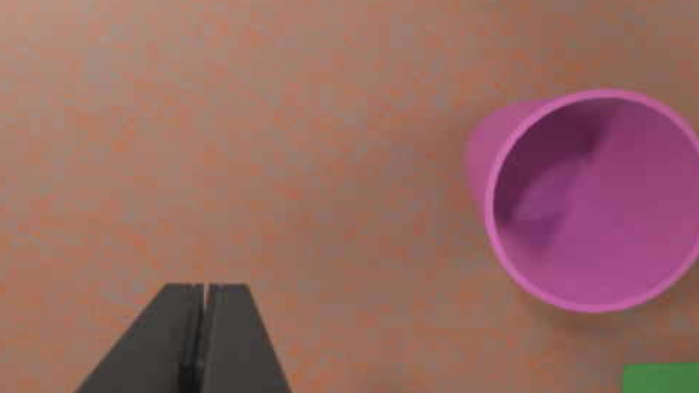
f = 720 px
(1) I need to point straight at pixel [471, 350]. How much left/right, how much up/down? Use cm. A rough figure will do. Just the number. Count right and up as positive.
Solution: +12, -11
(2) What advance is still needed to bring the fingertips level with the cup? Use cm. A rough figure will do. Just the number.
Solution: 18
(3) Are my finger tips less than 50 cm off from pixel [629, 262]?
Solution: Yes
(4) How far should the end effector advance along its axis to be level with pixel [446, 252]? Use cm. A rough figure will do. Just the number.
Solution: 19
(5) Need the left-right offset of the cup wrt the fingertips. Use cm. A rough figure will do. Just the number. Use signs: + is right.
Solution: +17
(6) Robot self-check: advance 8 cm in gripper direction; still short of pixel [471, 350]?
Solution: Yes
